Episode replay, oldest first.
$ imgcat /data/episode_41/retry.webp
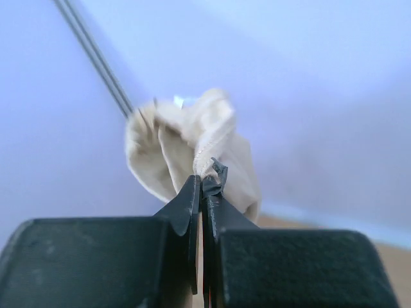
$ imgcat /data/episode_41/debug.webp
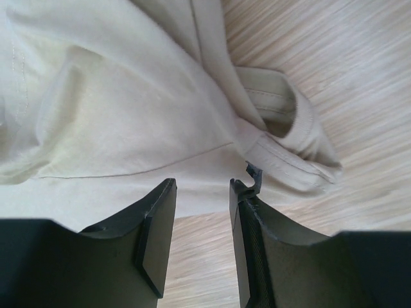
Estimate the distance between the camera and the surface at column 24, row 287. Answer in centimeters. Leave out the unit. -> 3.2
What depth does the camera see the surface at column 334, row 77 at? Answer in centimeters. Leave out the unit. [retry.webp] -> 44.5
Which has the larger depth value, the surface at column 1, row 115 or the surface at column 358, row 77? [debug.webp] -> surface at column 1, row 115
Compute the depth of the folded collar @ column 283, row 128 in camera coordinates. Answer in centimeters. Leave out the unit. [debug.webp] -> 15.8
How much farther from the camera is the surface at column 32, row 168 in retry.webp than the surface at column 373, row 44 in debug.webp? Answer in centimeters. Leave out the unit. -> 49.1
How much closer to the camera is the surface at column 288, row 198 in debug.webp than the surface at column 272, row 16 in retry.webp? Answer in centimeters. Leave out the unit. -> 25.2
